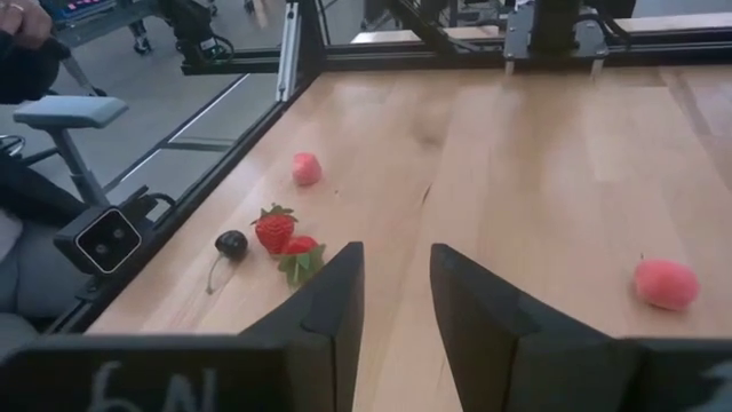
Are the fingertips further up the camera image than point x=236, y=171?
No.
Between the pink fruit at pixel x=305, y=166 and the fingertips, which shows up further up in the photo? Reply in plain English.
In the photo, the pink fruit at pixel x=305, y=166 appears further up.
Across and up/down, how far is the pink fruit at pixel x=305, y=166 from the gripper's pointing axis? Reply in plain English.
The alignment correction needed for the pink fruit at pixel x=305, y=166 in the end effector's frame is 2.8 inches to the left and 1.6 inches down.
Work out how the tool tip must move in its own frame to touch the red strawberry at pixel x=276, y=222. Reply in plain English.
Move 3.3 inches to the left, 2.6 inches down and 7.3 inches forward.
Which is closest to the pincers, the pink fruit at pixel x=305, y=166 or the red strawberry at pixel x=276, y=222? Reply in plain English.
Should be the red strawberry.
